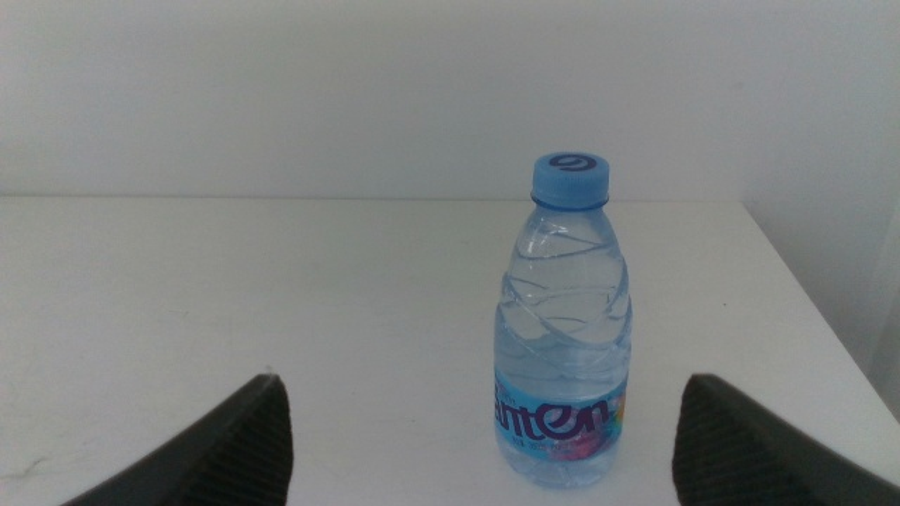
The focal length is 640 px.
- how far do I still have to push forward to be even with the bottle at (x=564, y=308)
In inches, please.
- around 5.5 in
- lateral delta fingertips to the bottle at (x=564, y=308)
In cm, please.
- right by 4.0 cm
